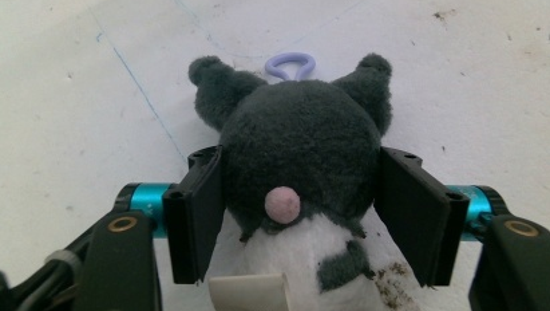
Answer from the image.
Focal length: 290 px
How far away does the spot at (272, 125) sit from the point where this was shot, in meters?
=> Approx. 0.093 m
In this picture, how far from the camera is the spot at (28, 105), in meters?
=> Approx. 0.177 m
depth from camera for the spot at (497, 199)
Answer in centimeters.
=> Approx. 7.5 cm
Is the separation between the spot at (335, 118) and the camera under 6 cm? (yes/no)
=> No
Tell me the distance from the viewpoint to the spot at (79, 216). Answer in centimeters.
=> Approx. 14.4 cm
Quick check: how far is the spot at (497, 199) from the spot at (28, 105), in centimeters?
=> Approx. 23.7 cm
